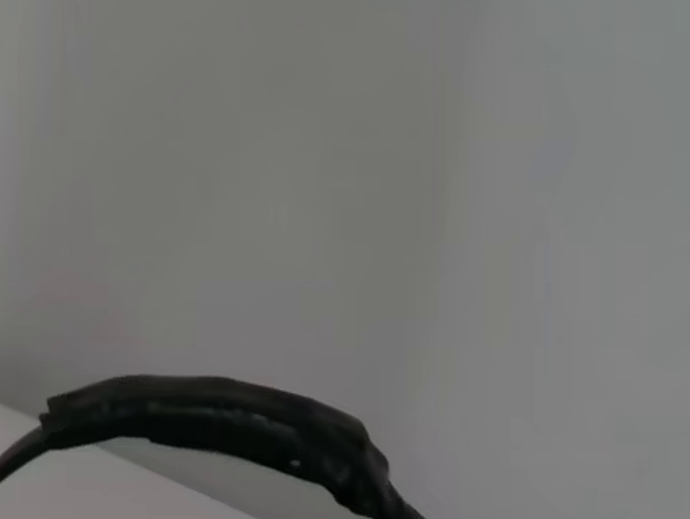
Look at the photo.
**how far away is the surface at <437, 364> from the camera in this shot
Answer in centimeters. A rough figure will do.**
approx. 47 cm

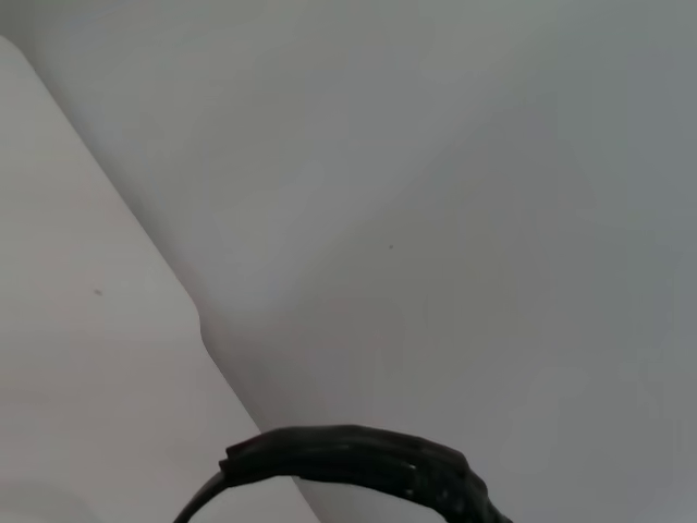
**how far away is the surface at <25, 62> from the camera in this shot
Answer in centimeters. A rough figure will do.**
approx. 68 cm

